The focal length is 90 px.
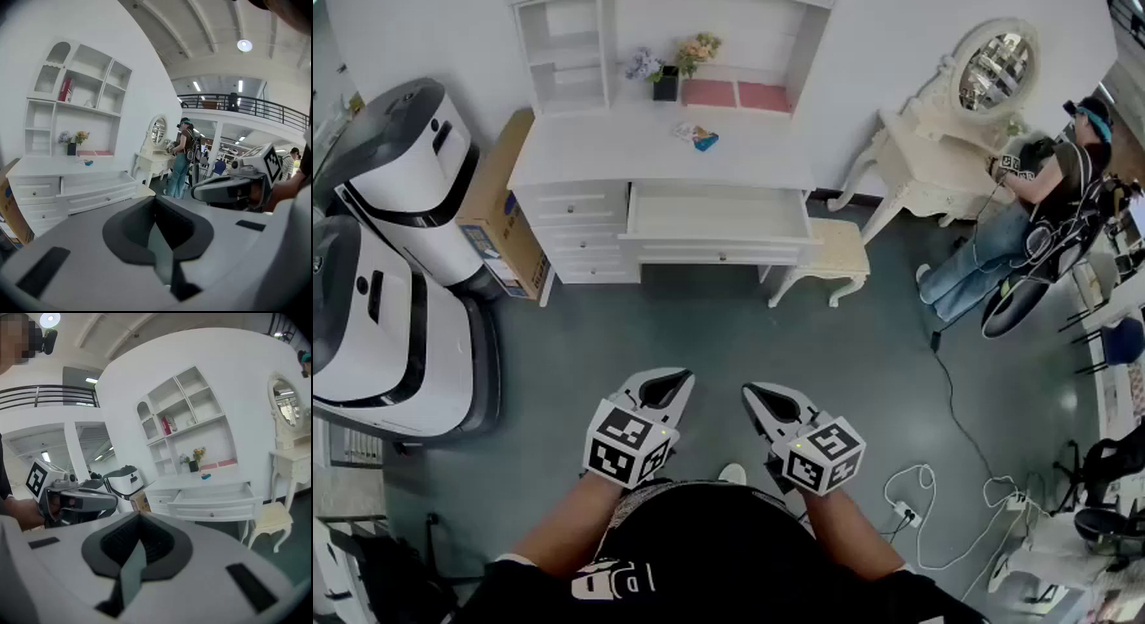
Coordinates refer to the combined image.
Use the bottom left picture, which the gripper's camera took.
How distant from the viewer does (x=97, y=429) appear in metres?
2.342

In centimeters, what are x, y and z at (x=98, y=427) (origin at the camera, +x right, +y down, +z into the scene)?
(-169.1, -124.9, 227.6)

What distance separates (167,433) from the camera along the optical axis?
3.788 feet

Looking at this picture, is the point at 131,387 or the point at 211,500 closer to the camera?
the point at 211,500

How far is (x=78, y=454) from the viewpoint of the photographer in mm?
1372

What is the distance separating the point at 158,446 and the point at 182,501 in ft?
3.093

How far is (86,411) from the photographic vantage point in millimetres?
1574

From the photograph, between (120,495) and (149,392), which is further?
(120,495)

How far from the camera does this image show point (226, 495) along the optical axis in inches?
25.70

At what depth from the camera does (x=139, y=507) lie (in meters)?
1.068

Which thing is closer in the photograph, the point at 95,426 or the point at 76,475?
the point at 76,475

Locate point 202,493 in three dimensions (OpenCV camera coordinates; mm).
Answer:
(428, 222, 772)

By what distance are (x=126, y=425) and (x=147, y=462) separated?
33.46 inches

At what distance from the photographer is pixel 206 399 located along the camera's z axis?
3.053 ft

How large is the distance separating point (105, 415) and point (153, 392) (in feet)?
5.033

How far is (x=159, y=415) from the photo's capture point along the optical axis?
1104 mm

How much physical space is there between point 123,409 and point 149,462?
117.9 cm
